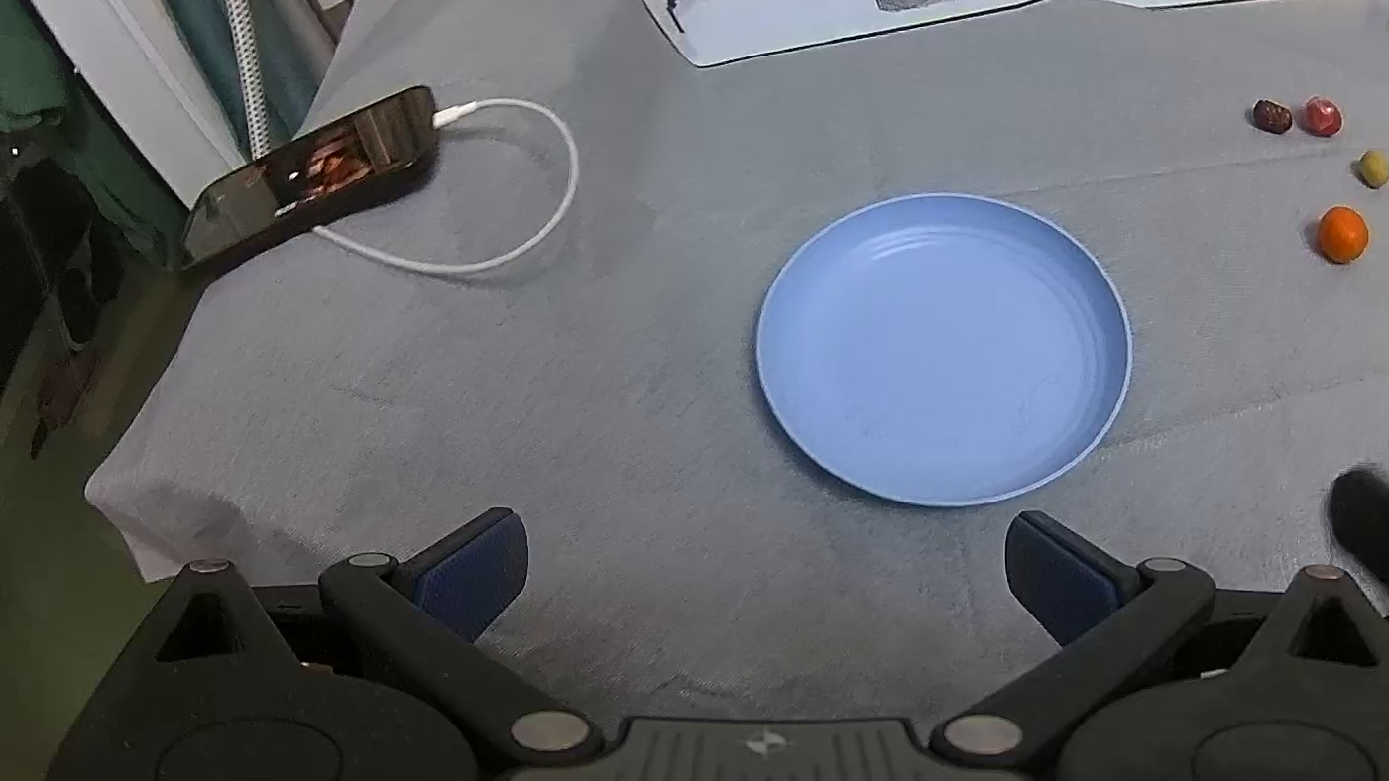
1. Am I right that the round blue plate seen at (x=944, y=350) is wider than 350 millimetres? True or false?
False
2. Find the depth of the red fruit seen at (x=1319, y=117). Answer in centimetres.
Approximately 42.3 centimetres
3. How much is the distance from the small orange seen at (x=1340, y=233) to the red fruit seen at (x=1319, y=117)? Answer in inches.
Approximately 4.9 inches
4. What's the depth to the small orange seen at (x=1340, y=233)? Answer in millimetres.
Approximately 365 millimetres
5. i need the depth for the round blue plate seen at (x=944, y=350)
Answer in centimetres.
Approximately 39.2 centimetres
